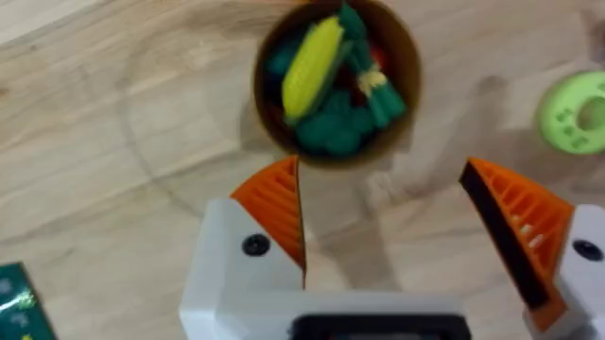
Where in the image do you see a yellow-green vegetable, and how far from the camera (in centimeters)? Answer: [312, 64], 27.6cm
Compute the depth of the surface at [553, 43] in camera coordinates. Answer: 37.6cm.
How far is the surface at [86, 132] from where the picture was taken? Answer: 37.4cm.
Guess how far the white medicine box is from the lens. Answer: No white medicine box in this image.
